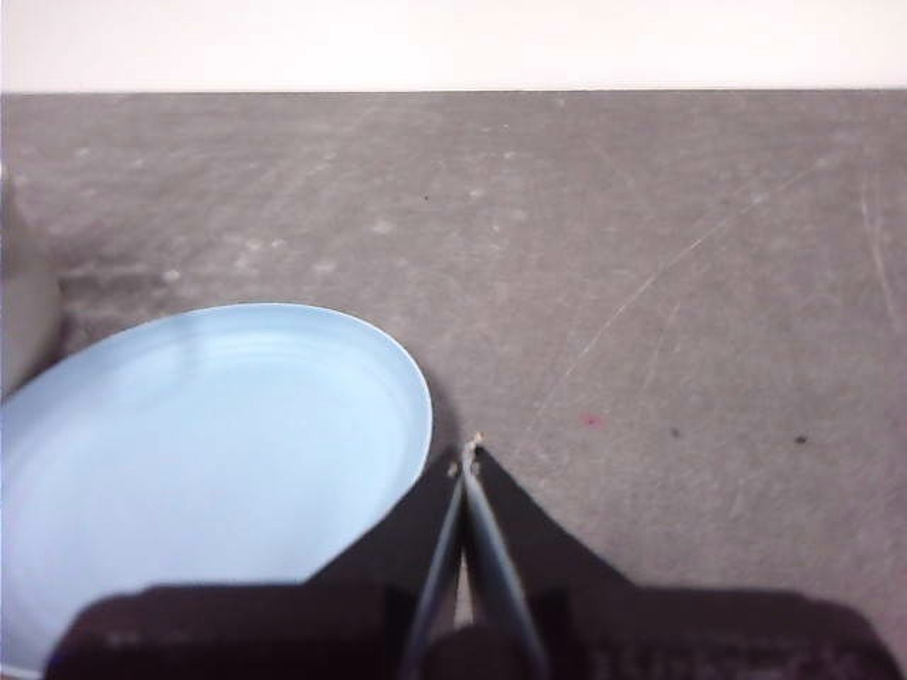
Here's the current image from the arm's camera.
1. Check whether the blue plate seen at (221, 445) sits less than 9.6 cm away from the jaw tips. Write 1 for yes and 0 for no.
0
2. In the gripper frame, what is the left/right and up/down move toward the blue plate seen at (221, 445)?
11.3 cm left, 8.2 cm down
